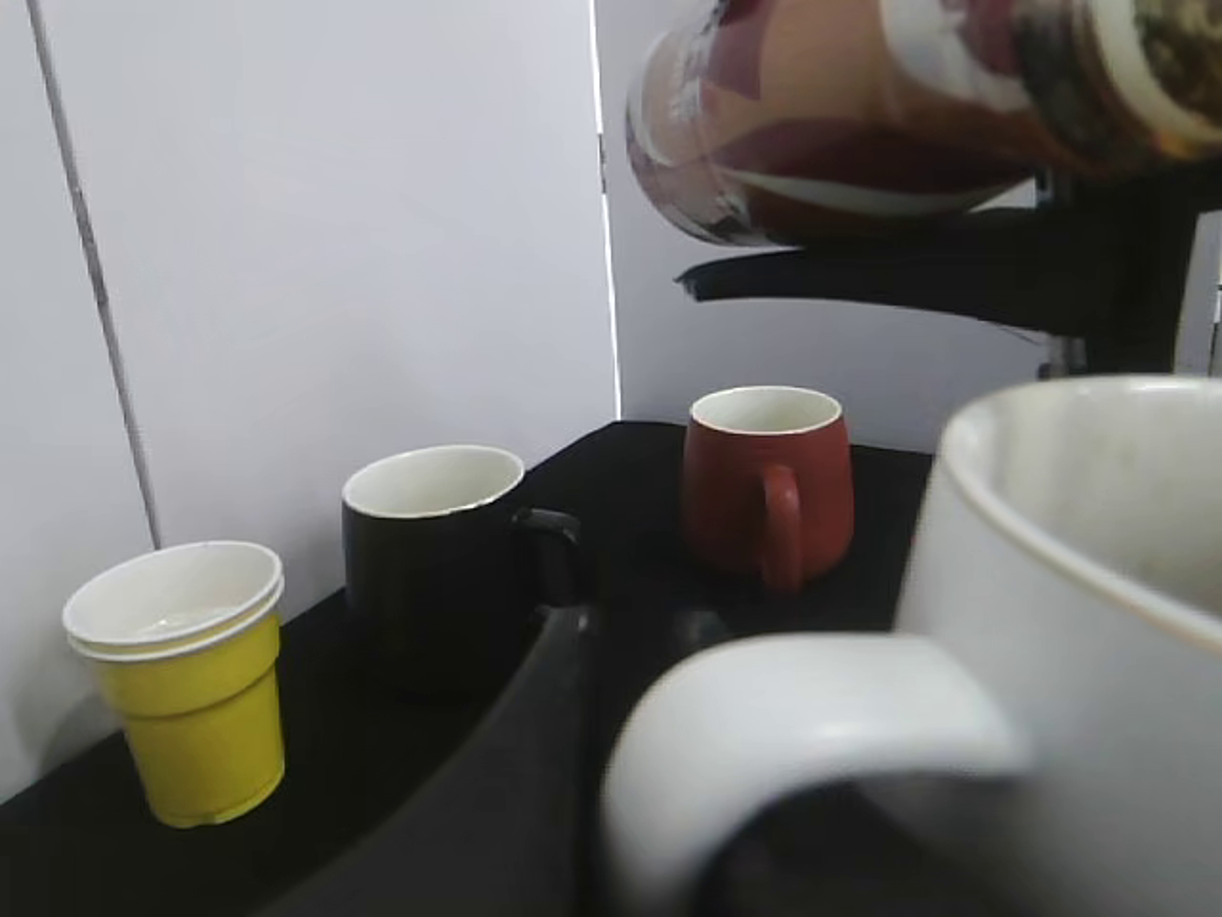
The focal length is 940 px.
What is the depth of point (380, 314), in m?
0.530
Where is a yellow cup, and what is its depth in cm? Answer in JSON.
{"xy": [182, 679], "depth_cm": 32.4}
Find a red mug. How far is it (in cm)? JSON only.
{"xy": [768, 480], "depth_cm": 47.2}
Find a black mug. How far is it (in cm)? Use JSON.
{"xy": [442, 564], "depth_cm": 39.8}
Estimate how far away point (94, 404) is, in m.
0.387
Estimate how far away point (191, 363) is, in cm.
42.5
